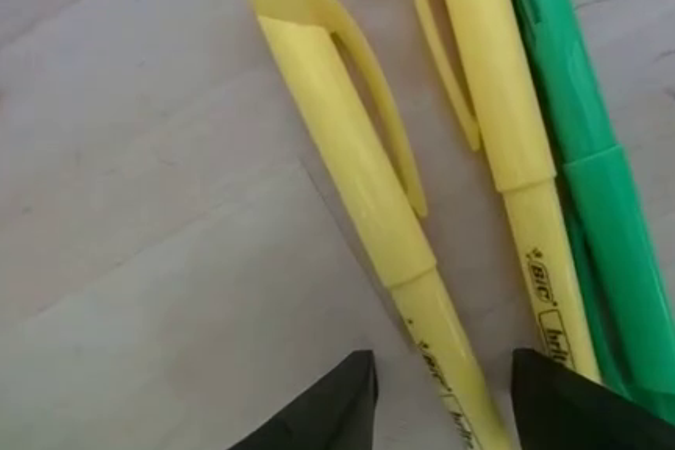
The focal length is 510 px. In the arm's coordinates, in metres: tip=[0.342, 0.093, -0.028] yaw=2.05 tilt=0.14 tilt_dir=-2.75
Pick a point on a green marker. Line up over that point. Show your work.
Green marker: at (660, 386)
Going straight down, the gripper lands at: (435, 367)
Offset right in the image ≈ 0.039 m
Offset up in the image ≈ 0.003 m
Image right, in the arm's axes = (cos(yaw), sin(yaw)) = (cos(2.05), sin(2.05)) = (-0.461, 0.887)
Image up, in the arm's axes = (-sin(yaw), cos(yaw)) = (-0.887, -0.461)
Move = offset right × image right + offset up × image up = 0.039 × (-0.461, 0.887) + 0.003 × (-0.887, -0.461) = (-0.021, 0.033) m
Goal = tip + move = (0.342, 0.093) + (-0.021, 0.033) = (0.321, 0.126) m
Length of the move = √((-0.021)² + 0.033²) = 0.039 m
Already lined up (within 0.02 m)? 0.039 ≥ 0.02, so no
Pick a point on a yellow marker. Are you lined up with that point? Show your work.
Yellow marker: at (494, 57)
Going straight down, the gripper lands at: (435, 367)
Offset right in the image ≈ 0.007 m
Offset up in the image ≈ 0.059 m
Image right, in the arm's axes = (cos(yaw), sin(yaw)) = (cos(2.05), sin(2.05)) = (-0.461, 0.887)
Image up, in the arm's axes = (-sin(yaw), cos(yaw)) = (-0.887, -0.461)
Move = offset right × image right + offset up × image up = 0.007 × (-0.461, 0.887) + 0.059 × (-0.887, -0.461) = (-0.056, -0.021) m
Goal = tip + move = (0.342, 0.093) + (-0.056, -0.021) = (0.286, 0.072) m
Length of the move = √((-0.056)² + (-0.021)²) = 0.060 m
Lined up (within 0.02 m)? 0.060 ≥ 0.02, so no
